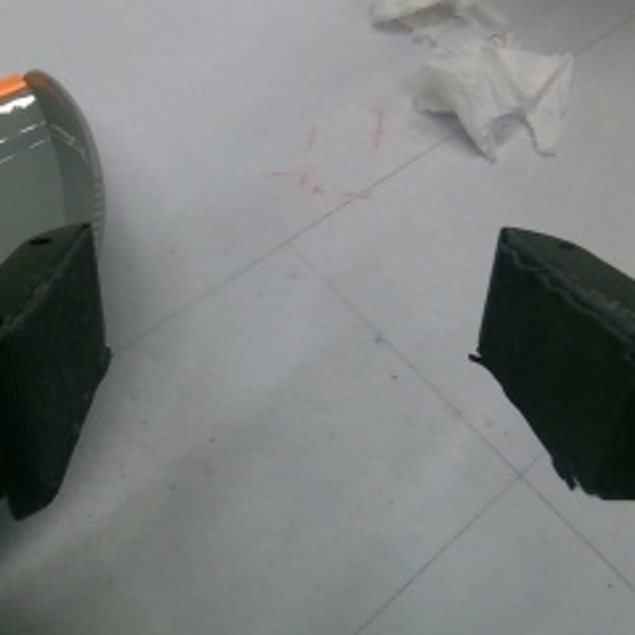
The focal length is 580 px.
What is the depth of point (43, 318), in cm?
8.1
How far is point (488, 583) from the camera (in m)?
0.132
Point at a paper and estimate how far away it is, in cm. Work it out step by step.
Pixel: (488, 80)
Edge pixels: (422, 83), (565, 111)
Size in pixels = sqrt((565 - 422)^2 + (111 - 83)^2) = 146 px
Actual size: about 5.4 cm
Depth = focal length * actual size / size in pixels = 580 * 5.4 / 146 = 21.5 cm
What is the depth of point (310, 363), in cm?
16.0
